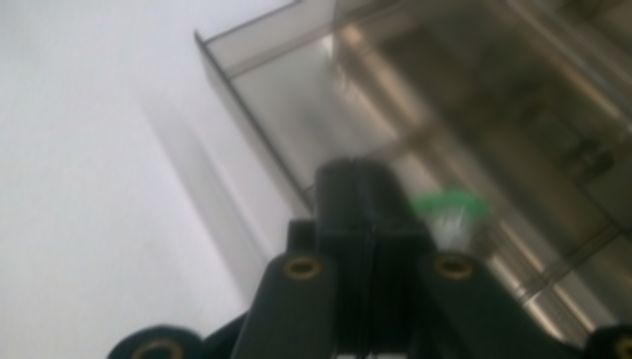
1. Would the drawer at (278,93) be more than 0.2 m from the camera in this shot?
Yes
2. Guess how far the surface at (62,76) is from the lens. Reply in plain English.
The camera is 0.234 m from the surface at (62,76).
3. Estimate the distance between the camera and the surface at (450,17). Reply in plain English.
0.159 m or so.
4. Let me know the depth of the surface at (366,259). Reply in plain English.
I'd estimate 0.078 m.
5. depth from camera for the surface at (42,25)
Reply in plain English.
Close to 0.249 m.
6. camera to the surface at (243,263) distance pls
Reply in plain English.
0.195 m.
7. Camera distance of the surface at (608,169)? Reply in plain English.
0.130 m from the camera.
